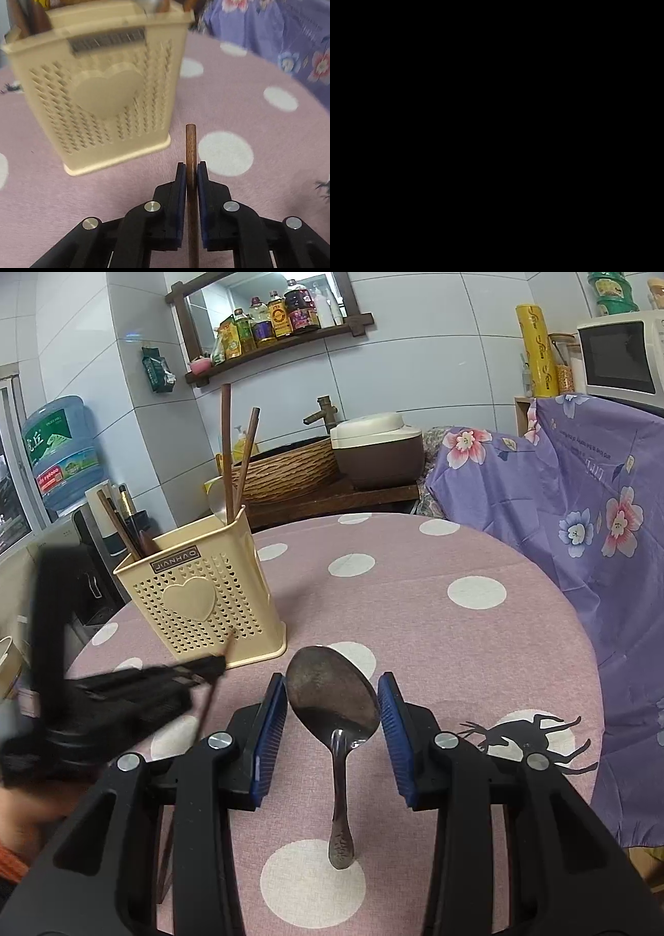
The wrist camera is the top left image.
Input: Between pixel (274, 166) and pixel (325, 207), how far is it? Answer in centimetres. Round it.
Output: Estimated: 9 centimetres.
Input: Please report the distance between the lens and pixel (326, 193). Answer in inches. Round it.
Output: Maybe 8 inches.
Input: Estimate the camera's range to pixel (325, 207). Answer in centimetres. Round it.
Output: Its depth is about 18 centimetres.
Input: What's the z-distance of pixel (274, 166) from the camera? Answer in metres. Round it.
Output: Its depth is about 0.23 metres.
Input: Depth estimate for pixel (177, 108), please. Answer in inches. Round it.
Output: The depth is 11 inches.
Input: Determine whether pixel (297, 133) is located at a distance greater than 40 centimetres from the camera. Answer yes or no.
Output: no
